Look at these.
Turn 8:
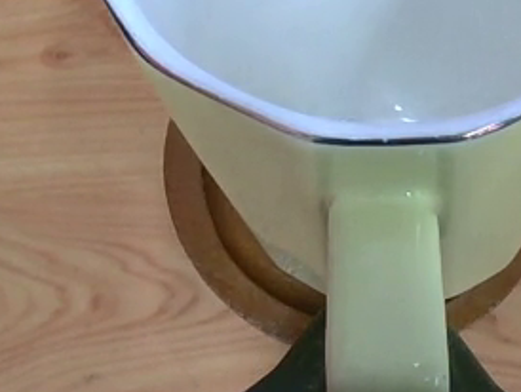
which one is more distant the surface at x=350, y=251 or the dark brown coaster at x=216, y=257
The dark brown coaster at x=216, y=257.
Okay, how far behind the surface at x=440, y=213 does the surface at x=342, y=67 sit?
5.8 centimeters.
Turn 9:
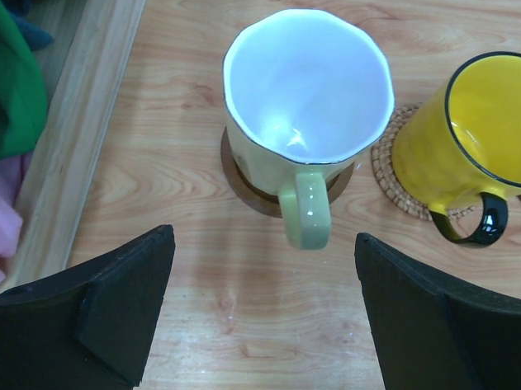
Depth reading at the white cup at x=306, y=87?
20.2 centimeters.
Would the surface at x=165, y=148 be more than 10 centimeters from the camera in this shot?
Yes.
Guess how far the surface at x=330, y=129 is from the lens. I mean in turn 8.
10.3 centimeters.
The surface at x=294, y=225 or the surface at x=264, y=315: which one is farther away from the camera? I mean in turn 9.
The surface at x=264, y=315.
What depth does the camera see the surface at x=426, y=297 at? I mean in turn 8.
10.3 centimeters.
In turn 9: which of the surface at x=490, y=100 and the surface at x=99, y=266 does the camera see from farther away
The surface at x=490, y=100.
